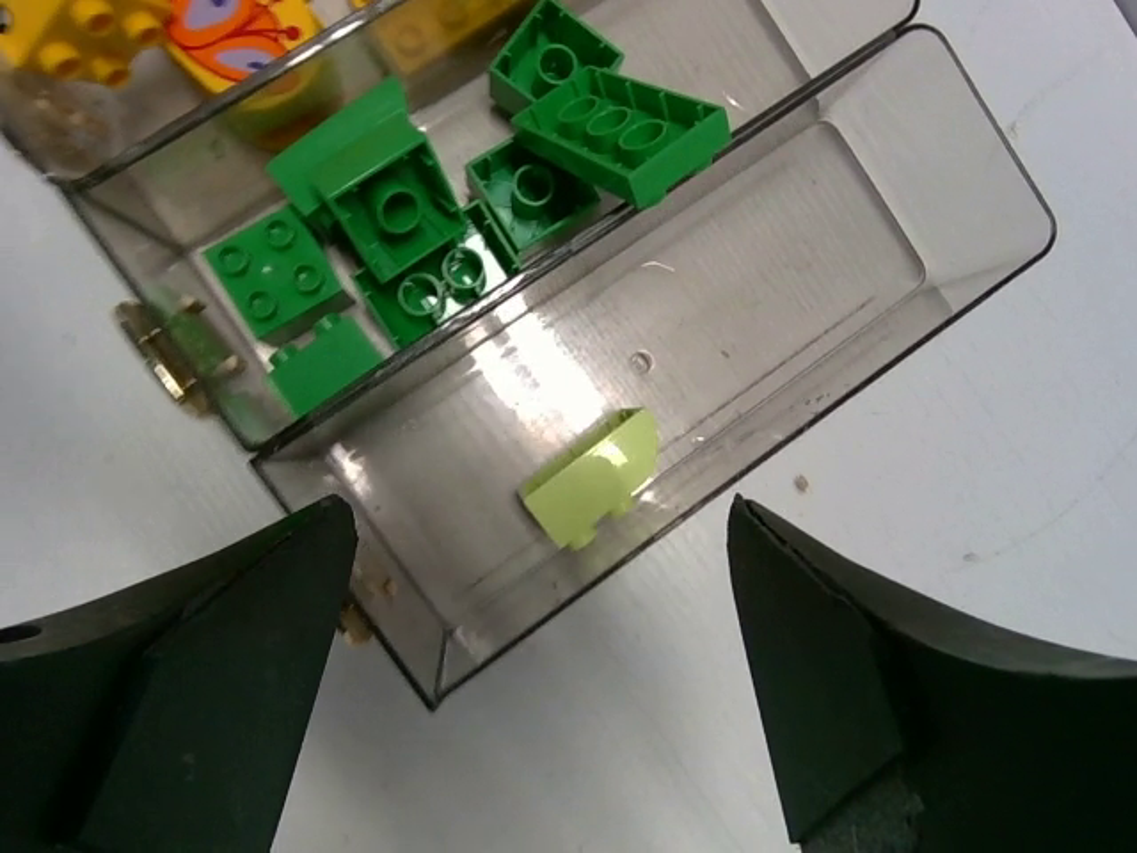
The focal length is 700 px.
**Question:** After a 180-degree roll of the camera about its lens axis, is the lego brick near (629,137) pictured to the left or right of the glossy bright green brick near (274,271)?
1) left
2) right
**Answer:** 1

**Question:** After a horizontal flip of the picture, would the lego brick near (629,137) sit further to the right or left than the glossy bright green brick near (274,271)?
1) right
2) left
**Answer:** 2

